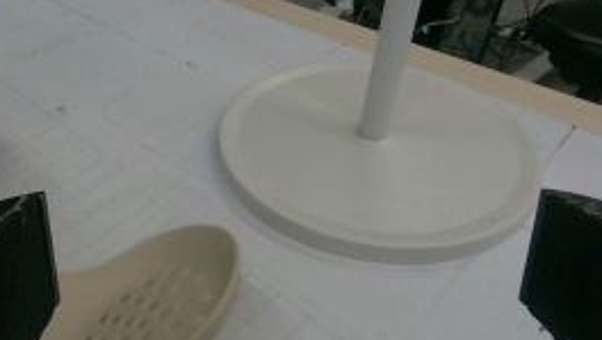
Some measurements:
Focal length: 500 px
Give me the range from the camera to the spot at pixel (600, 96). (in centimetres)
The depth is 110.8 centimetres.
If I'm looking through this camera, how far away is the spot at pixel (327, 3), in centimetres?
It's 227.8 centimetres away.
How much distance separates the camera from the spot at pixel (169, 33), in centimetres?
About 47.8 centimetres from the camera.
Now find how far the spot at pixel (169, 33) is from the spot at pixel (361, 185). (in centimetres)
I get 28.3 centimetres.
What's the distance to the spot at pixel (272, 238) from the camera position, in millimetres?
275 millimetres, roughly.
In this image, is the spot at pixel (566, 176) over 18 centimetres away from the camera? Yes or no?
yes
